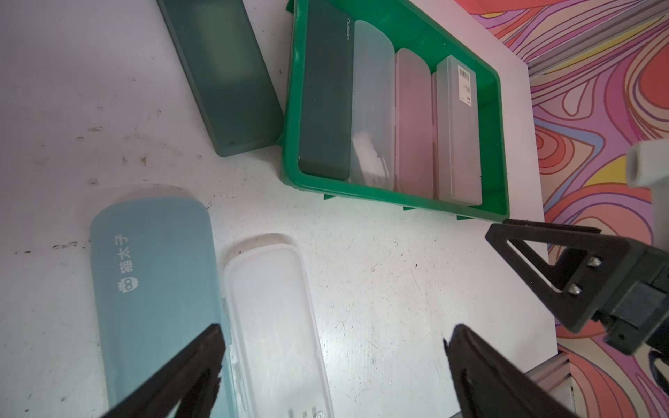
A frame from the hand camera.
Prompt: What's the depth to pixel (278, 246), in meters?
Response: roughly 0.225m

Prompt: Can you tell how much farther the camera is from pixel (324, 240) than from pixel (111, 271), in meters?
Response: roughly 0.106m

Prompt: how far between pixel (116, 243) and pixel (82, 129)
[meters]
Response: roughly 0.086m

Prompt: From where this photo was taken, how far away is pixel (61, 308), in meters?
Response: roughly 0.159m

Prompt: i need the depth for pixel (116, 243)
[meters]
Response: roughly 0.163m

Prompt: Need to know the nearer one: pixel (82, 129) or pixel (291, 380).
Response: pixel (82, 129)

Prompt: What distance separates pixel (291, 380) from pixel (111, 271), in meters?
Response: roughly 0.176m

Prompt: Could you tell me how far apart pixel (278, 246) and pixel (324, 240) really are, in meters?
Response: roughly 0.059m

